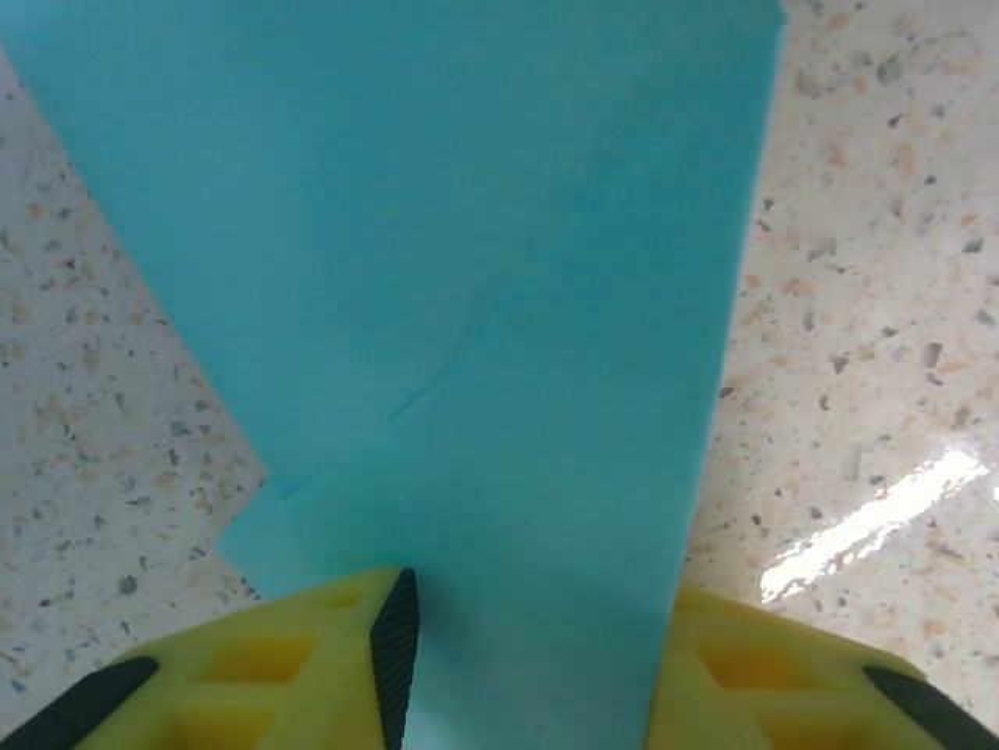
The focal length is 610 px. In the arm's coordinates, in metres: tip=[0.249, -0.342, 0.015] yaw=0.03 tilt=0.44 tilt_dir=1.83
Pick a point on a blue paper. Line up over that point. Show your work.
Blue paper: pixel (434, 230)
Spot straight below the gripper: (509, 590)
Gap right in the picture ≈ -0.011 m
Gap up in the picture ≈ 0.056 m
Picture right, in the arm's axes = (cos(yaw), sin(yaw)) = (cos(0.03), sin(0.03)) = (1.000, 0.030)
Picture up, in the arm's axes = (-sin(yaw), cos(yaw)) = (-0.030, 1.000)
Move = gap right × picture right + gap up × picture up = -0.011 × (1.000, 0.030) + 0.056 × (-0.030, 1.000) = (-0.013, 0.056) m
New position = tip + move = (0.249, -0.342) + (-0.013, 0.056) = (0.236, -0.286) m
Distance to move = √((-0.013)² + 0.056²) = 0.057 m
Already lined up (within 0.02 m)? 0.057 ≥ 0.02, so no
